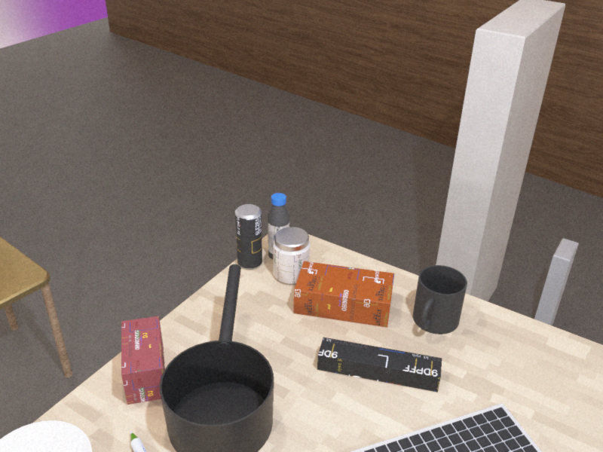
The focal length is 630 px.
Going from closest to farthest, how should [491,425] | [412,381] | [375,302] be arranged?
[491,425] < [412,381] < [375,302]

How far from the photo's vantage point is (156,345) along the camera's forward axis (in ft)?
3.387

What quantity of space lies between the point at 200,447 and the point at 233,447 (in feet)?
0.155

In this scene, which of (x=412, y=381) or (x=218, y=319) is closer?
(x=412, y=381)

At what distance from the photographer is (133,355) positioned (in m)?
1.012

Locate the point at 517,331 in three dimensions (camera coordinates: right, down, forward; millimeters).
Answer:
(405, 199, 1178)

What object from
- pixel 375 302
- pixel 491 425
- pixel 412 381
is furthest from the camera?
pixel 375 302

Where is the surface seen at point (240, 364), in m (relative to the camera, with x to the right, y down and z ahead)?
(-0.100, 0.228, 1.029)

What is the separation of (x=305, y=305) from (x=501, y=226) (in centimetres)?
144.3

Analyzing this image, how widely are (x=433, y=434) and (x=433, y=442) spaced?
0.058 ft

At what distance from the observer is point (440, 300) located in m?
1.124

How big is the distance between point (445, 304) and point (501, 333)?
13.8cm

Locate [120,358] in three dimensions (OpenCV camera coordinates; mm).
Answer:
(-319, 233, 1104)

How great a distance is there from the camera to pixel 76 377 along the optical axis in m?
2.306

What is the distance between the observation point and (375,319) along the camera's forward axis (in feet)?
3.859

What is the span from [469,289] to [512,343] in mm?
1163

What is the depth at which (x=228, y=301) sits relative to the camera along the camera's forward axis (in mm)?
1068

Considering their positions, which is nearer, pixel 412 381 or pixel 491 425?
pixel 491 425

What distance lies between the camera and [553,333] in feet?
3.860

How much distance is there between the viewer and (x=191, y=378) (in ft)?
3.364

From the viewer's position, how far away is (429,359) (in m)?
1.063

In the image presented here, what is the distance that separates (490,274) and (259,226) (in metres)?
1.534
